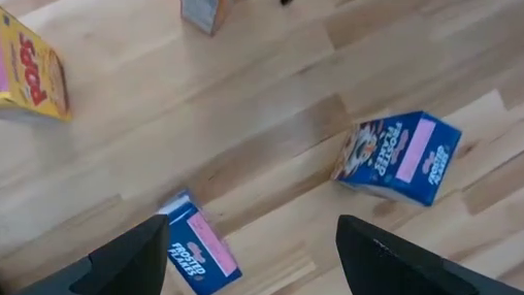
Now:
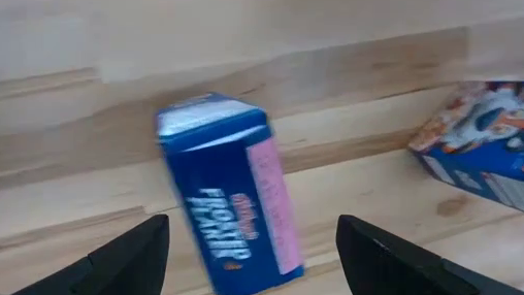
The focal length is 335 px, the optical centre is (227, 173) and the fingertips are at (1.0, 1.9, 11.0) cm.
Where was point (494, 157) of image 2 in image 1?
[363, 174]
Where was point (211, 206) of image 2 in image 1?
[179, 251]
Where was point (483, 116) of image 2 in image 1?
[358, 148]
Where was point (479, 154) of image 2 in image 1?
[358, 174]
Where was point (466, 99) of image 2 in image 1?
[352, 138]
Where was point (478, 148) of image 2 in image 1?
[357, 170]
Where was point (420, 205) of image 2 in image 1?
[360, 214]
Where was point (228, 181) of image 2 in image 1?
[185, 236]
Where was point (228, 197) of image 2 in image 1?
[185, 245]
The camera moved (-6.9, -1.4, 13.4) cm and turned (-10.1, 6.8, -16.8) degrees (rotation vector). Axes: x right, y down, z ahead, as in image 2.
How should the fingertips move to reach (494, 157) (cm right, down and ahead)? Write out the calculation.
Match in image 1: (363, 174)
Lens distortion: small
Corrected for the turn = (363, 174) rotated by (10.1, -6.8, 16.8) degrees = (322, 149)
Parallax in x = 322 - 494 = -172 px
Pixels from centre = 322 - 227 = 95 px
Depth = (focal length · move right - pixels from centre · move ahead) / parallax = (335 · (-6.9) - 95 · 13.4) / (-172) = (-2311.5 - 1273) / (-172) = -3584.5 / (-172) = 20.8 cm
Right of the camera ≈ 16.8 cm
Down from the camera ≈ -1.0 cm
Offset = (right, down, depth) - fingertips = (16.8, -1.0, 20.8) - (1.0, 1.9, 11.0) = (15.8, -2.9, 9.8) cm
Between the fingers? no
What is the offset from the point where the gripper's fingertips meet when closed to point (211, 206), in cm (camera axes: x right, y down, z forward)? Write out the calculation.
Match in image 1: (179, 251)
Lens distortion: small
Corrected for the turn = (179, 251) rotated by (10.1, -6.8, 16.8) degrees = (127, 170)
Parallax in x = 127 - 211 = -84 px
Pixels from centre = 127 - 227 = -100 px
Depth = (focal length · move right - pixels from centre · move ahead) / parallax = (335 · (-6.9) - (-100) · 13.4) / (-84) = (-2311.5 - (-1340)) / (-84) = -971.5 / (-84) = 11.6 cm
Right of the camera = (x - centre x) · depth / focal length = (211 - 227) · 11.6 / 335 = -0.6 cm
Down from the camera = (y - centre y) · depth / focal length = (206 - 173) · 11.6 / 335 = 1.1 cm
Offset = (right, down, depth) - fingertips = (-0.6, 1.1, 11.6) - (1.0, 1.9, 11.0) = (-1.6, -0.8, 0.6) cm
Between the fingers? maybe
